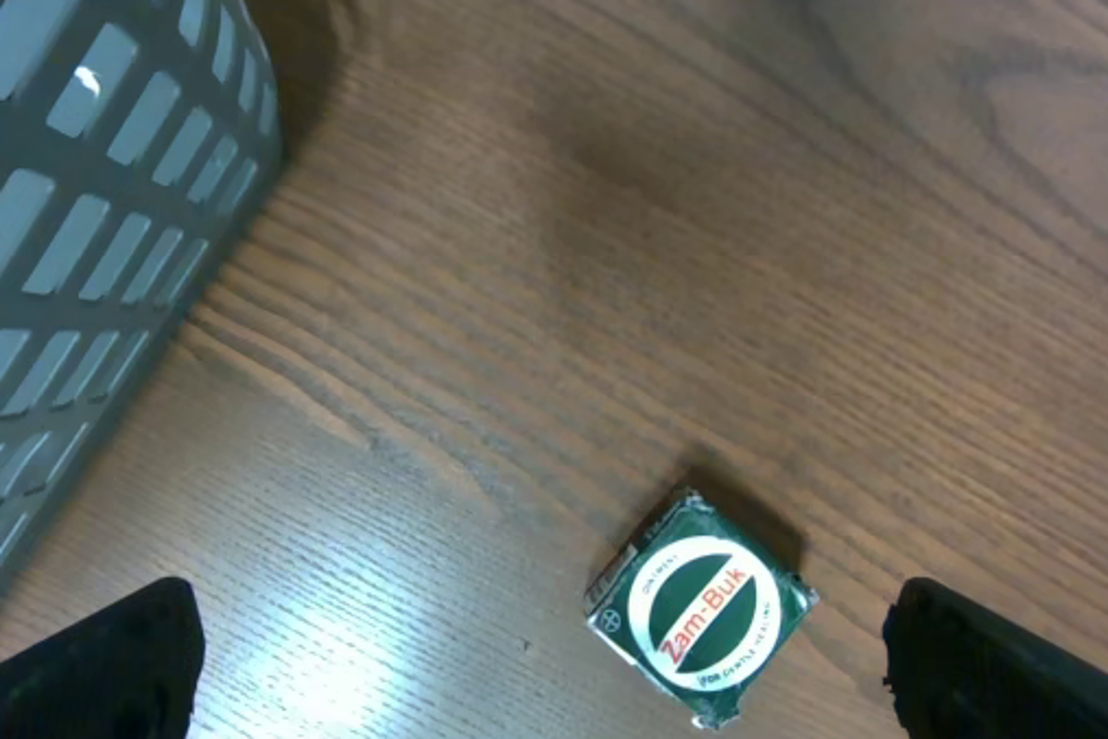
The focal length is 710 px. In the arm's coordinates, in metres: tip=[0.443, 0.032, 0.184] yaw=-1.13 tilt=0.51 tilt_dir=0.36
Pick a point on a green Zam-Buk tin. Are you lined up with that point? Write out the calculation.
Green Zam-Buk tin: pixel (696, 602)
Going straight down, the gripper lands at: (514, 478)
Offset right in the picture ≈ 0.068 m
Offset up in the picture ≈ -0.042 m
Picture right, in the arm's axes = (cos(yaw), sin(yaw)) = (cos(-1.13), sin(-1.13)) = (0.427, -0.904)
Picture up, in the arm's axes = (-sin(yaw), cos(yaw)) = (0.904, 0.427)
Move = offset right · picture right + offset up · picture up = 0.068 · (0.427, -0.904) + (-0.042) · (0.904, 0.427) = (-0.009, -0.079) m
Goal = tip + move = (0.443, 0.032) + (-0.009, -0.079) = (0.434, -0.047) m
Distance to move = √((-0.009)² + (-0.079)²) = 0.080 m
Lined up (within 0.02 m)? 0.080 ≥ 0.02, so no
